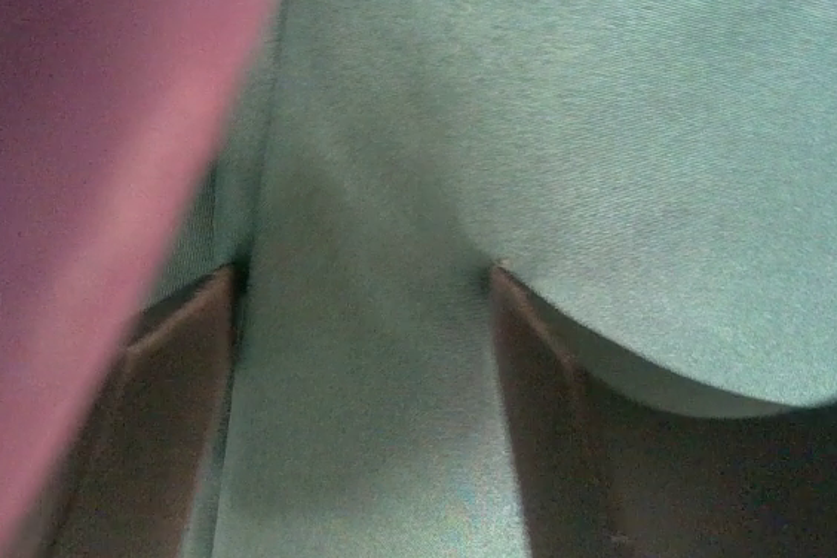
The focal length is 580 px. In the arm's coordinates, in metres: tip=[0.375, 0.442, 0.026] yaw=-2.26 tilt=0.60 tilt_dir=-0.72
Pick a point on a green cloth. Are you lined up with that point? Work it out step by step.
Green cloth: at (604, 97)
Where the gripper would land, going straight down: (361, 281)
Error right in the picture ≈ 0.059 m
Error up in the picture ≈ 0.047 m
Picture right, in the arm's axes = (cos(yaw), sin(yaw)) = (cos(-2.26), sin(-2.26)) = (-0.636, -0.772)
Picture up, in the arm's axes = (-sin(yaw), cos(yaw)) = (0.772, -0.636)
Move = error right * picture right + error up * picture up = 0.059 * (-0.636, -0.772) + 0.047 * (0.772, -0.636) = (-0.001, -0.075) m
Target = tip + move = (0.375, 0.442) + (-0.001, -0.075) = (0.374, 0.367) m
Length of the move = sqrt((-0.001)^2 + (-0.075)^2) = 0.075 m
Lined up (within 0.02 m)? 0.075 >= 0.02, so no
